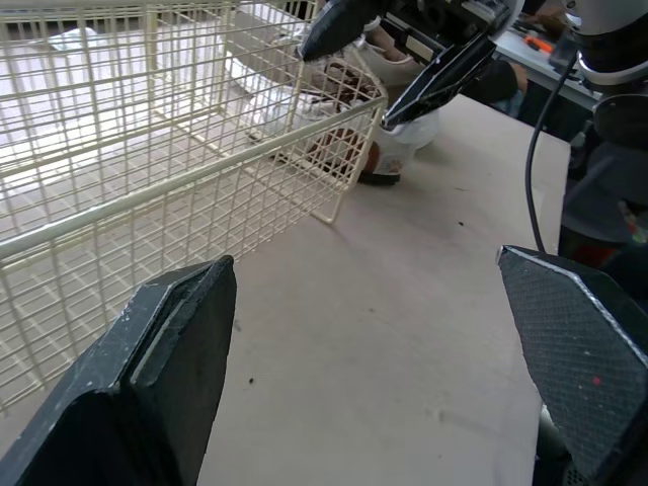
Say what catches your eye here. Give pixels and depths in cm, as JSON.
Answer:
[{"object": "small white-and-brown shoe", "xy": [390, 142], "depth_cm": 36.9}]

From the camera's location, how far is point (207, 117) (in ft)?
1.212

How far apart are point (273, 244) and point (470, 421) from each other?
0.168 meters

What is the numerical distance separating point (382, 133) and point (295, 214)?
4.55 inches

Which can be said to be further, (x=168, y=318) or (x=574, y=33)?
(x=574, y=33)

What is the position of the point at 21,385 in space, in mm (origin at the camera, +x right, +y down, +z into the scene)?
(-133, 62, 171)

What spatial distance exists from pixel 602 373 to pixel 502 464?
0.586 ft

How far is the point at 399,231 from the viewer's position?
34.6 centimetres

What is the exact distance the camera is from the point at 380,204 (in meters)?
0.371

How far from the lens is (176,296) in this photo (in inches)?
2.86

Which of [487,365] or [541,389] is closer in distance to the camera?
[541,389]

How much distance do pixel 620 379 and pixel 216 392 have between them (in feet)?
0.232

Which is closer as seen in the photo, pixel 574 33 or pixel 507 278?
pixel 507 278

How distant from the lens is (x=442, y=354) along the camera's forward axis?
0.254m

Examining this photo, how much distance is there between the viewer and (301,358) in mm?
224

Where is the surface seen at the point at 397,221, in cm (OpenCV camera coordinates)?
(6.1, -1.9, 35.6)

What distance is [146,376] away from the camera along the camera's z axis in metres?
0.056

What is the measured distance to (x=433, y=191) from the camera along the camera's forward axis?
41.5 cm
